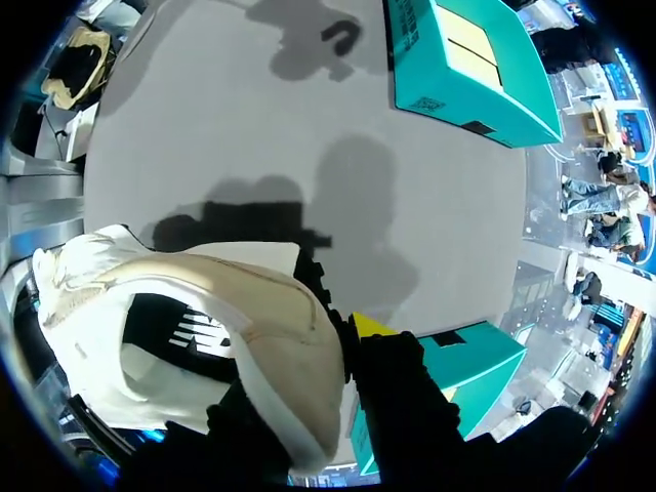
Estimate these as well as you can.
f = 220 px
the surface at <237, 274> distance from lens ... 3.4 inches
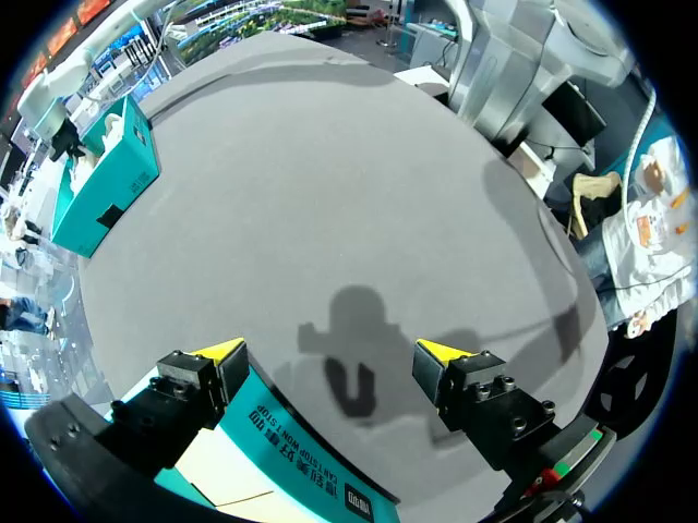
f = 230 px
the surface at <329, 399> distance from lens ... 10.3 inches
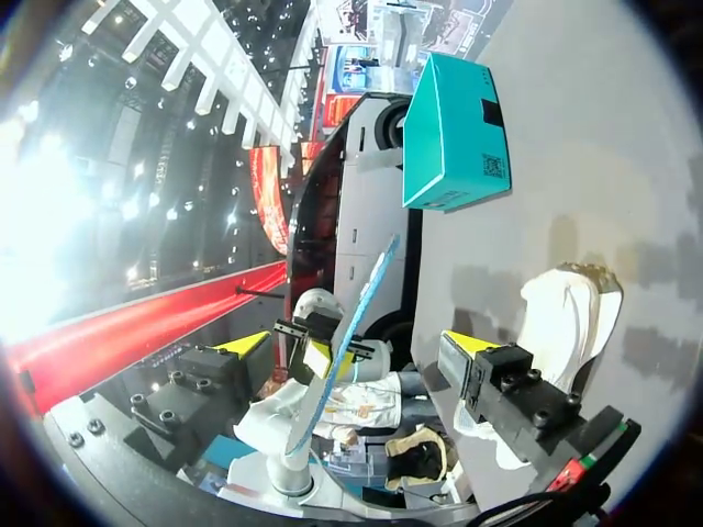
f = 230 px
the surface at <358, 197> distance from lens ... 105.2 inches
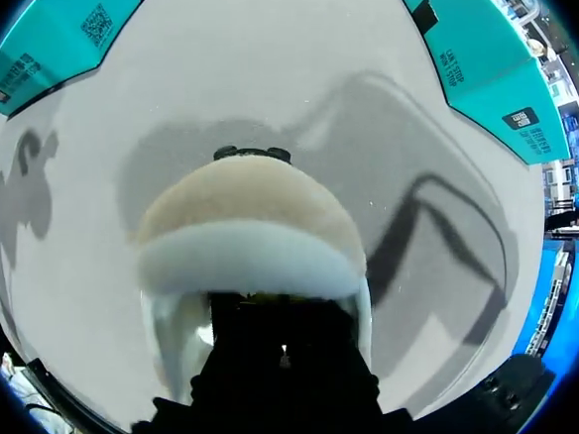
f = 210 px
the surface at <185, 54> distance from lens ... 5.0 inches
